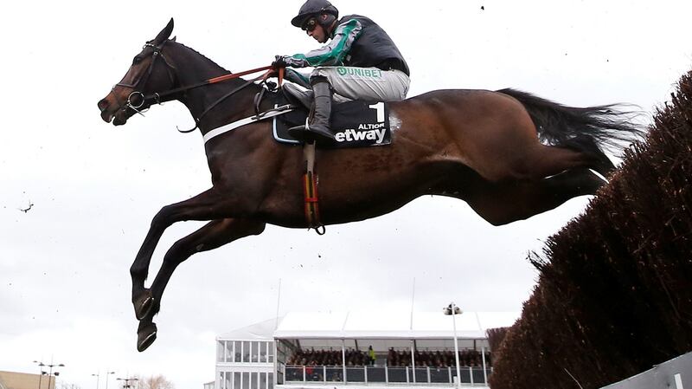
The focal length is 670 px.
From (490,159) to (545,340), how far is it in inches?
104

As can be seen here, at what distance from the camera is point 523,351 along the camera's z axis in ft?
28.5

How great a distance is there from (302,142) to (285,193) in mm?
393

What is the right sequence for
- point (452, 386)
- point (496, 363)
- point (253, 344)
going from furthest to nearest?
point (253, 344) > point (452, 386) > point (496, 363)

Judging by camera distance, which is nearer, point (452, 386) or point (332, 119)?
point (332, 119)

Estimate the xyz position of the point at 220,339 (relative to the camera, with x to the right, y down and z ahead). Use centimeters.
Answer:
(-704, 808, 3731)

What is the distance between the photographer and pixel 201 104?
540cm

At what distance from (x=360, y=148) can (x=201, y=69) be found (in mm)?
1669

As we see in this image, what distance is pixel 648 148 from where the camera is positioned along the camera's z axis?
3244mm

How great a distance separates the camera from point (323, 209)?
482cm

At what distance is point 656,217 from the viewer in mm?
3148

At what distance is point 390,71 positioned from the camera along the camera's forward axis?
5277 millimetres

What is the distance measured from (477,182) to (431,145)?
1.49 feet

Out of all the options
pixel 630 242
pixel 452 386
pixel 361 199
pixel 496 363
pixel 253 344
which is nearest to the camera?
pixel 630 242

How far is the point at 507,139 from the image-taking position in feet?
16.0

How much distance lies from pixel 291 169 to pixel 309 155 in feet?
0.55

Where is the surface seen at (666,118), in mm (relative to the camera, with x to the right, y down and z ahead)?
(1502, -357, 3127)

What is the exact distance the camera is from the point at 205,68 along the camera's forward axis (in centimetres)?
559

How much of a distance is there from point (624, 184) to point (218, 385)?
3504 cm

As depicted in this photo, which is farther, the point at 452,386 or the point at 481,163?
the point at 452,386

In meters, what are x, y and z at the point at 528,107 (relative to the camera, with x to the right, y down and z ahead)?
(1.44, -0.68, 5.28)

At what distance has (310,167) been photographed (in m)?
4.80
